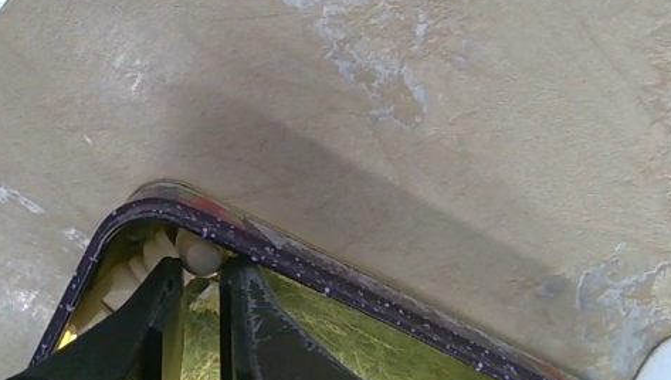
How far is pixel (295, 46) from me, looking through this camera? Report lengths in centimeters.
about 18.1 centimeters

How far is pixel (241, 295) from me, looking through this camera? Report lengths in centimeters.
about 11.4 centimeters

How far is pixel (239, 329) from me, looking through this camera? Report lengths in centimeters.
about 9.7 centimeters

